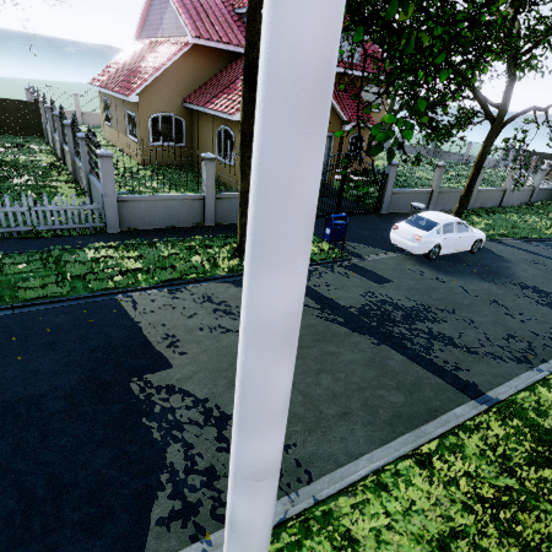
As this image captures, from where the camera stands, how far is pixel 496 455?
19.8 ft

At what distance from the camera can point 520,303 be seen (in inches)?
468

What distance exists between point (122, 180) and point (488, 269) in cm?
1642

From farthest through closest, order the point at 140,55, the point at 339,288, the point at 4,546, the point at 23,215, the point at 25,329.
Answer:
the point at 140,55, the point at 23,215, the point at 339,288, the point at 25,329, the point at 4,546

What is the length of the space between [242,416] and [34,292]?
31.1 ft

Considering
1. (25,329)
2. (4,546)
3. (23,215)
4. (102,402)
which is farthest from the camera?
(23,215)

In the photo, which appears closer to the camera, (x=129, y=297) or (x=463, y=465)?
(x=463, y=465)

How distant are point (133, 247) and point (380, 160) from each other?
31865mm

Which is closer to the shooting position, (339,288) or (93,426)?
(93,426)

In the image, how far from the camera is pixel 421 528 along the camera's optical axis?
4.74 meters

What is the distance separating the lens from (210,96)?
21267mm

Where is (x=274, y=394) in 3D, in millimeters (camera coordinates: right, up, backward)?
(-5, -499, -1595)

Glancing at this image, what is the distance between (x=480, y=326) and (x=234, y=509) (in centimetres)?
1007

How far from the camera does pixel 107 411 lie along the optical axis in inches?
248

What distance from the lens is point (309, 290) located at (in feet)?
36.8

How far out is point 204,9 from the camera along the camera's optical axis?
23.9 m

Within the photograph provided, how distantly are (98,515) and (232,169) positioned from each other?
1751cm

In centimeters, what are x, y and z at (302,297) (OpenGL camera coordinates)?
(10, -9, -150)

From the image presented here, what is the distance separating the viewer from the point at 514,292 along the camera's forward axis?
1265 centimetres

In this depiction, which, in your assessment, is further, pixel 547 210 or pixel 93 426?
pixel 547 210

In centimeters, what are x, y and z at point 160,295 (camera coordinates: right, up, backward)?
(-290, -54, -1012)

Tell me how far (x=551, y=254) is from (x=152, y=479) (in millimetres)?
18847
